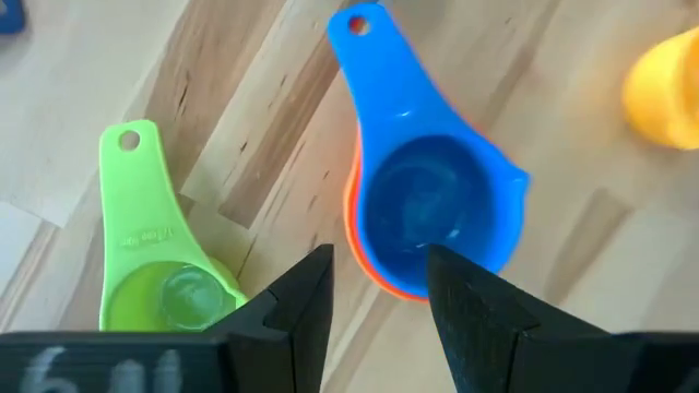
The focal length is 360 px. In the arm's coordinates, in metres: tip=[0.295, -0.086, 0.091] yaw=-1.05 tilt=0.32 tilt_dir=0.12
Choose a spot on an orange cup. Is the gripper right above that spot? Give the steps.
Orange cup: pixel (362, 259)
Spot straight below the gripper: (362, 237)
Error right in the picture: about 0.001 m
Error up in the picture: about -0.011 m
Picture right, in the arm's axes = (cos(yaw), sin(yaw)) = (cos(-1.05), sin(-1.05)) = (0.498, -0.867)
Picture up, in the arm's axes = (-sin(yaw), cos(yaw)) = (0.867, 0.498)
Move = error right * picture right + error up * picture up = 0.001 * (0.498, -0.867) + (-0.011) * (0.867, 0.498) = (-0.009, -0.006) m
New position = tip + move = (0.295, -0.086) + (-0.009, -0.006) = (0.286, -0.092) m
Distance to move = sqrt((-0.009)^2 + (-0.006)^2) = 0.011 m
Lined up (within 0.02 m)? 0.011 < 0.02, so yes
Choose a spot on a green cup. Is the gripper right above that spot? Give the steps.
Green cup: pixel (153, 277)
Spot straight below the gripper: (362, 237)
Error right in the picture: about -0.104 m
Error up in the picture: about -0.025 m
Picture right, in the arm's axes = (cos(yaw), sin(yaw)) = (cos(-1.05), sin(-1.05)) = (0.498, -0.867)
Picture up, in the arm's axes = (-sin(yaw), cos(yaw)) = (0.867, 0.498)
Move = error right * picture right + error up * picture up = -0.104 * (0.498, -0.867) + (-0.025) * (0.867, 0.498) = (-0.073, 0.078) m
New position = tip + move = (0.295, -0.086) + (-0.073, 0.078) = (0.222, -0.008) m
Distance to move = sqrt((-0.073)^2 + 0.078^2) = 0.107 m
Lined up (within 0.02 m)? 0.107 >= 0.02, so no
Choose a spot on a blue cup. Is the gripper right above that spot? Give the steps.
Blue cup: pixel (430, 207)
Spot straight below the gripper: (362, 237)
Error right in the picture: about 0.043 m
Error up in the picture: about 0.009 m
Picture right, in the arm's axes = (cos(yaw), sin(yaw)) = (cos(-1.05), sin(-1.05)) = (0.498, -0.867)
Picture up, in the arm's axes = (-sin(yaw), cos(yaw)) = (0.867, 0.498)
Move = error right * picture right + error up * picture up = 0.043 * (0.498, -0.867) + 0.009 * (0.867, 0.498) = (0.029, -0.033) m
New position = tip + move = (0.295, -0.086) + (0.029, -0.033) = (0.324, -0.119) m
Distance to move = sqrt(0.029^2 + (-0.033)^2) = 0.044 m
Lined up (within 0.02 m)? 0.044 >= 0.02, so no
